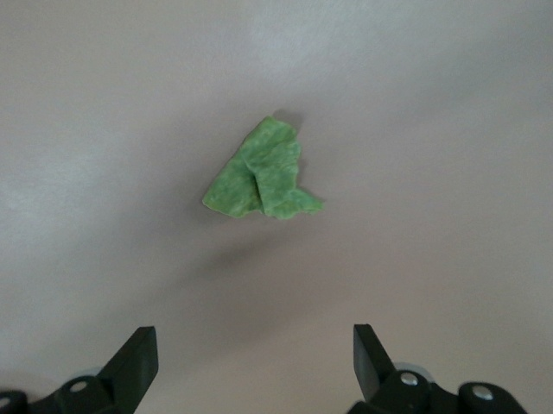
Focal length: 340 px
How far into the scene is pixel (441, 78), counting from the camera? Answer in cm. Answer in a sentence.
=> Pixel (441, 78) sits 32 cm from the camera.
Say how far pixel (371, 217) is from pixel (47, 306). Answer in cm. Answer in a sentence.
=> Pixel (371, 217) and pixel (47, 306) are 41 cm apart.
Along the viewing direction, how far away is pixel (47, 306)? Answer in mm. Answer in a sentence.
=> Seen from the camera, pixel (47, 306) lies at a depth of 413 mm.
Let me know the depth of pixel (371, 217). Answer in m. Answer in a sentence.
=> Relative to the camera, pixel (371, 217) sits at a depth of 0.37 m.
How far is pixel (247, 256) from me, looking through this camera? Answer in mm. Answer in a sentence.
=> Pixel (247, 256) has a depth from the camera of 390 mm.
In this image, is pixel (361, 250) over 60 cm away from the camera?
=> nope
